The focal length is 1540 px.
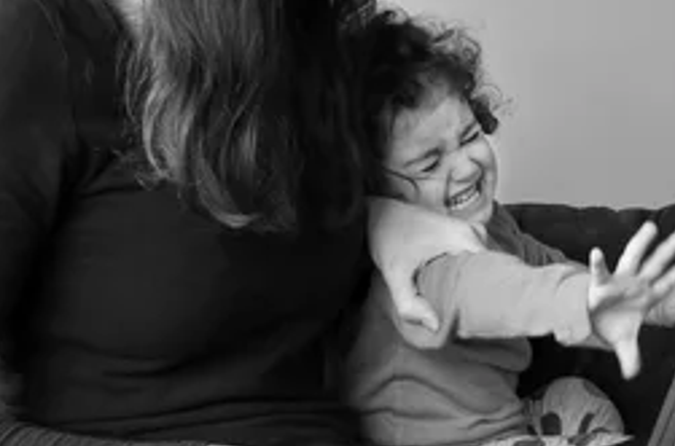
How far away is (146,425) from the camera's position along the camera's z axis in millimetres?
1221

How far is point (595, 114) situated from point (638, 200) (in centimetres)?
15

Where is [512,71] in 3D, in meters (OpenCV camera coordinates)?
(0.27, -0.23, 2.33)

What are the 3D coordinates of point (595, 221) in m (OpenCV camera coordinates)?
(0.33, 0.00, 1.95)

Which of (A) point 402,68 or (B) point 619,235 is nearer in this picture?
(A) point 402,68

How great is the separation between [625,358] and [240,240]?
0.36 meters

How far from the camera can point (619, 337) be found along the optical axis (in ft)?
4.47

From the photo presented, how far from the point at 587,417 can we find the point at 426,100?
425 mm

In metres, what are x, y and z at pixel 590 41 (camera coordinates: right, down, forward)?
(0.39, -0.28, 2.33)

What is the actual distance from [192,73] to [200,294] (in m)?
0.17

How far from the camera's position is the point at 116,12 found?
126 centimetres

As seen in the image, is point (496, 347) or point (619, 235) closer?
point (496, 347)

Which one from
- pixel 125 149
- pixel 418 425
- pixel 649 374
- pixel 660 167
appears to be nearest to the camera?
pixel 125 149

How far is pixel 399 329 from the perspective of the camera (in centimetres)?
154

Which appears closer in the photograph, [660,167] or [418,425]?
[418,425]

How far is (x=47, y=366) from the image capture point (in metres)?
1.24

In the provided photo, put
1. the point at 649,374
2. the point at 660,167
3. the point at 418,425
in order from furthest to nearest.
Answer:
the point at 660,167, the point at 649,374, the point at 418,425

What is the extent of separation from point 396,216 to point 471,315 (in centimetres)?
13

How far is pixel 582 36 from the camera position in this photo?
2.33 m

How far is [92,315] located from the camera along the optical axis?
1.20 metres

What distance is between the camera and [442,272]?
1499mm

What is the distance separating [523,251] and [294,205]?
21.9 inches

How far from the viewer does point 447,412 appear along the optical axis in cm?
156
